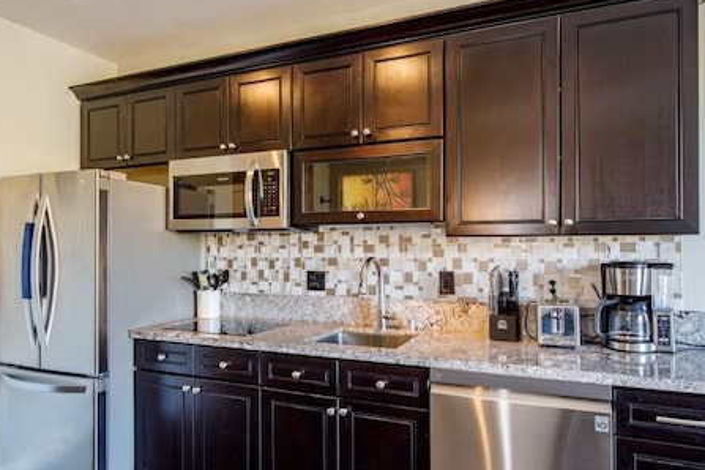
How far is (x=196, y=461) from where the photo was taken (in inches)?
95.3

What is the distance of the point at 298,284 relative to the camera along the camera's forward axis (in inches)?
117

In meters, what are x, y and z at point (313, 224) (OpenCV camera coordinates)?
(-0.22, -0.05, 2.62)

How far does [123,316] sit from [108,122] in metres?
1.36

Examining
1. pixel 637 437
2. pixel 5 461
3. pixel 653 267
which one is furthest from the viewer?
pixel 5 461

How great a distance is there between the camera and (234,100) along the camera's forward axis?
2734mm

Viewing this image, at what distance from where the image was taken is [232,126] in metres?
2.73

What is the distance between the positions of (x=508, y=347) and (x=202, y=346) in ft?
4.84

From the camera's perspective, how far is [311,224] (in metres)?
2.62

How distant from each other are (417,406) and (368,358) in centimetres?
28

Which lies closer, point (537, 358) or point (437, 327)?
point (537, 358)

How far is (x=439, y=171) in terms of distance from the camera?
2.33m

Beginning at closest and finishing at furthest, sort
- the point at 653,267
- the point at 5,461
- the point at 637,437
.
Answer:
the point at 637,437 < the point at 653,267 < the point at 5,461

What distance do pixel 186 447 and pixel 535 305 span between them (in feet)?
6.25

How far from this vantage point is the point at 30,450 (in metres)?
2.48

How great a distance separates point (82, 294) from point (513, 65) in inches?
92.5

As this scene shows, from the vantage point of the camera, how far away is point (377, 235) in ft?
9.18

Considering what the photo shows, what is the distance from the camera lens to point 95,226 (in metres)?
2.39

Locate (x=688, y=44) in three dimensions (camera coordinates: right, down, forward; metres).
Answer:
(1.30, -0.74, 2.03)

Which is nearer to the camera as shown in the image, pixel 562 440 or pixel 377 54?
pixel 562 440

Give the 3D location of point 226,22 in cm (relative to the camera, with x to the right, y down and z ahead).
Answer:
(-77, -128, 294)

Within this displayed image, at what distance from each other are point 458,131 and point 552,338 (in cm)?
102

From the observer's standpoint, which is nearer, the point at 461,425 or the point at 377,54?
the point at 461,425
